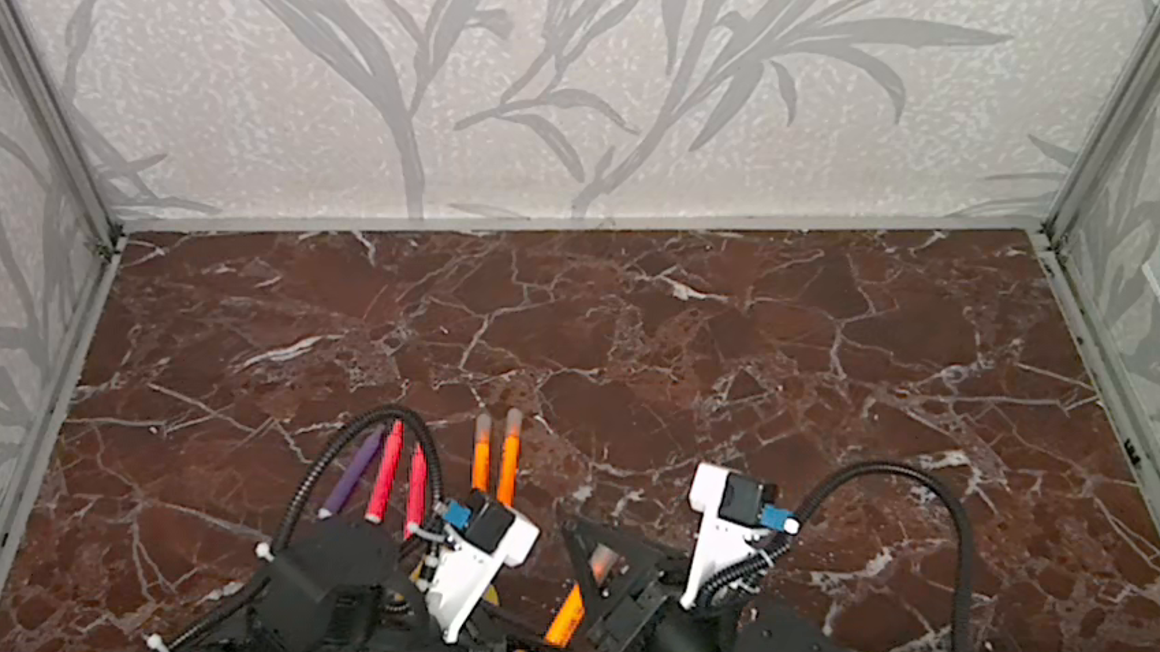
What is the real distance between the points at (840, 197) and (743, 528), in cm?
73.1
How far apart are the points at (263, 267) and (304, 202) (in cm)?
10.7
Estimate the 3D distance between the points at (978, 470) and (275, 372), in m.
0.746
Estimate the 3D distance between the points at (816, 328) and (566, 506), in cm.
36.7
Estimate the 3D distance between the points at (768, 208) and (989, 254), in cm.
27.0
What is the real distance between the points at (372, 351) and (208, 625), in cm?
54.0
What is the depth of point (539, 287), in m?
1.181
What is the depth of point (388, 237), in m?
1.240
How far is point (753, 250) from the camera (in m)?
1.224
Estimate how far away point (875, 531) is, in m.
0.978
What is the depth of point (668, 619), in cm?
63.7
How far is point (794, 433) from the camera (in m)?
1.054
